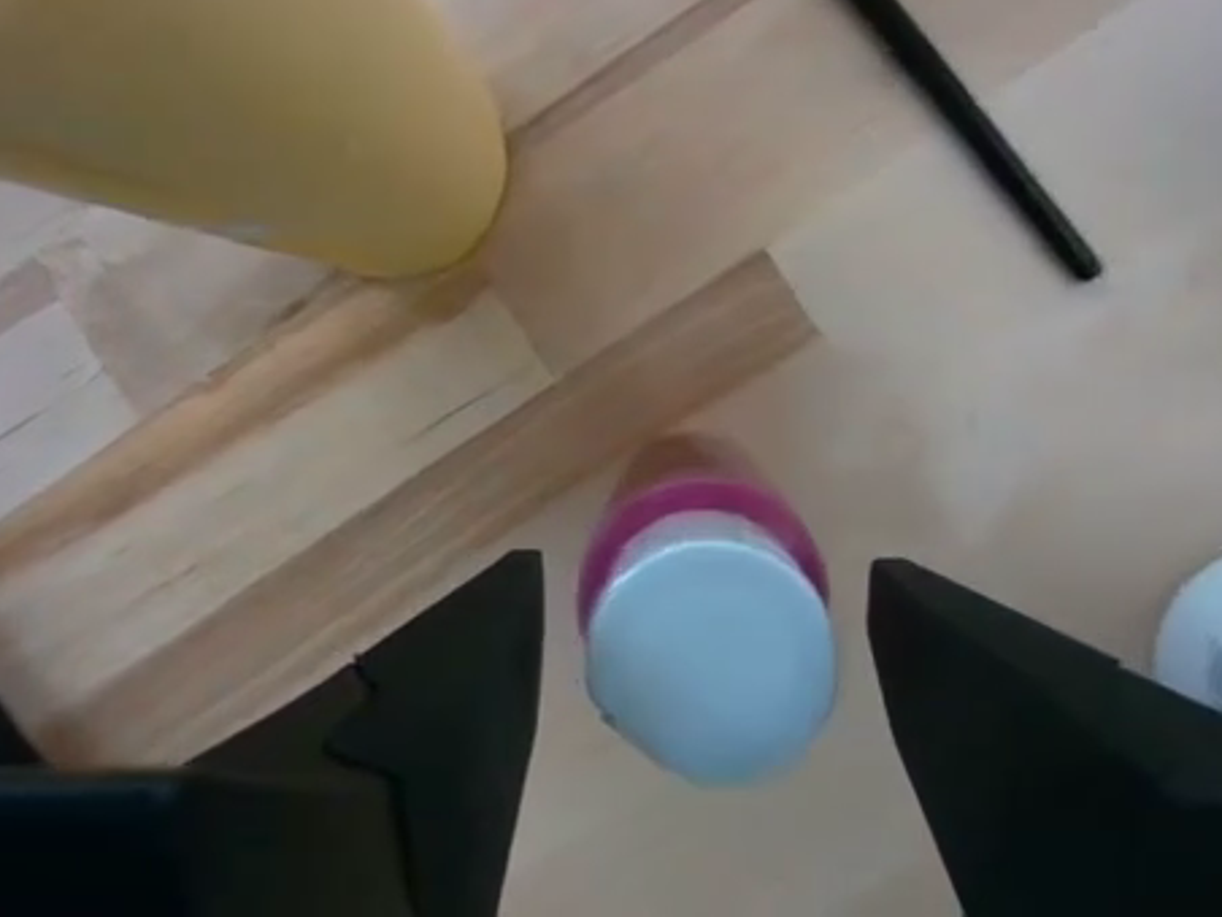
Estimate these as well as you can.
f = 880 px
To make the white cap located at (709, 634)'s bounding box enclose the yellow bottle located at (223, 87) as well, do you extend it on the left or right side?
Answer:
left
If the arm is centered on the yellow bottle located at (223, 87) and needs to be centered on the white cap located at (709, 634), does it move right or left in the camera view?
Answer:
right
